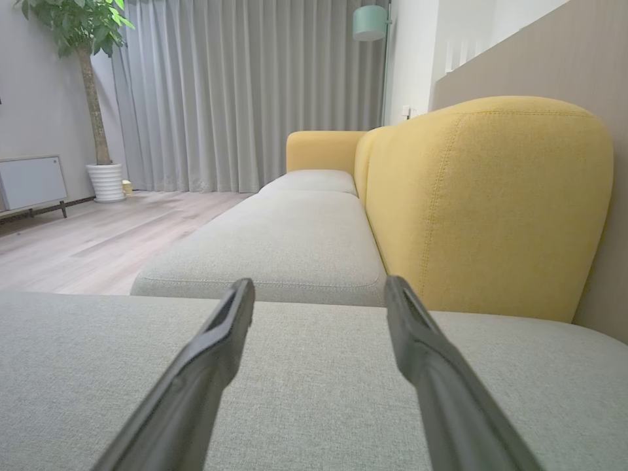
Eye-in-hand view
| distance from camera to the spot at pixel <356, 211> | 1.23m. |
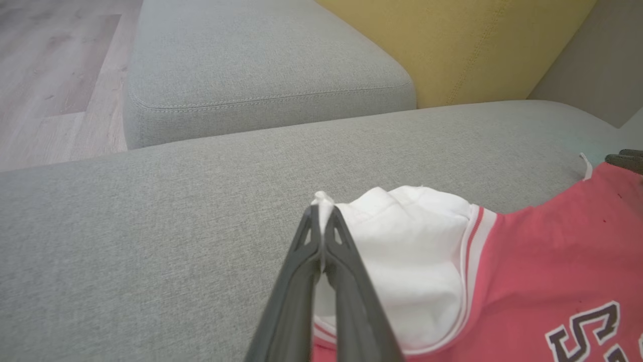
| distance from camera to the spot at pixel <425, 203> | 0.16m. |
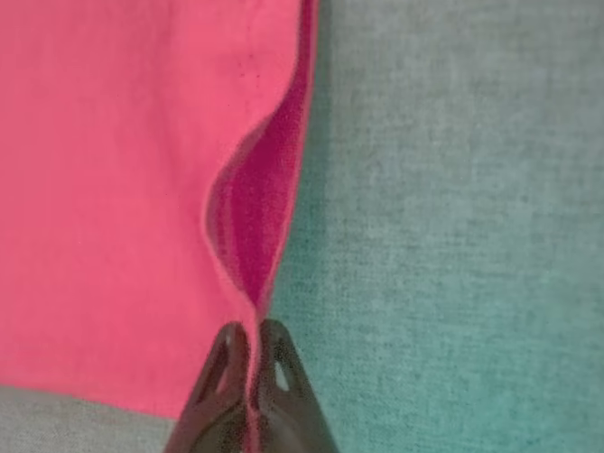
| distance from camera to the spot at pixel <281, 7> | 0.11m. |
